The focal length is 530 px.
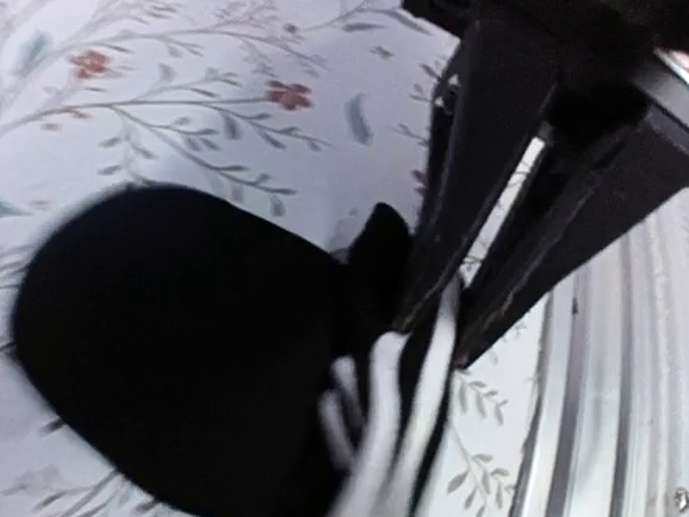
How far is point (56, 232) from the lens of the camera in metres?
0.12

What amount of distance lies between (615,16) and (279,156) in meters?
0.11

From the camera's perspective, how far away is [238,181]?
15.9 centimetres

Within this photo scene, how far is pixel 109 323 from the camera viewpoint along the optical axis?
0.378 ft

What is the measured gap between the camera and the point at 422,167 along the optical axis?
201mm

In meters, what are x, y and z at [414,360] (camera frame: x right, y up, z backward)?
(0.016, -0.023, -0.121)

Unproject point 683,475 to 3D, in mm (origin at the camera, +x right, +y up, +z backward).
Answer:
(138, -84, -171)

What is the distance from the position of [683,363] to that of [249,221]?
202 mm

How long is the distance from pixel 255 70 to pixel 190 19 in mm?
39

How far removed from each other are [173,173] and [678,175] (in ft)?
0.44

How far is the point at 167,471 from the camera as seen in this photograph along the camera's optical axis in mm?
104

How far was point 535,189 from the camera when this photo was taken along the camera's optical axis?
129mm

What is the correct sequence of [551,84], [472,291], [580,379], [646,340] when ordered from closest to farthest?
[551,84] → [472,291] → [580,379] → [646,340]

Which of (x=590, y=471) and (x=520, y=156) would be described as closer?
(x=520, y=156)

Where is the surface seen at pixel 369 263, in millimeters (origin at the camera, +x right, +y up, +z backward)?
(7, -1, -140)

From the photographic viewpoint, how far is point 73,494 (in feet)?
0.31

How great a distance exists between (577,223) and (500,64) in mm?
38

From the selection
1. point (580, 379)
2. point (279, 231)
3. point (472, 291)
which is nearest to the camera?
point (472, 291)

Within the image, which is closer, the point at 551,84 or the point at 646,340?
the point at 551,84

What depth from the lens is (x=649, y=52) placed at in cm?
10.0

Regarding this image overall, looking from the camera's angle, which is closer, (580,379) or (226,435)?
(226,435)

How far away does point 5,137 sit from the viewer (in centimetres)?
13.2

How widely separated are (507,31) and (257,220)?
3.36 inches
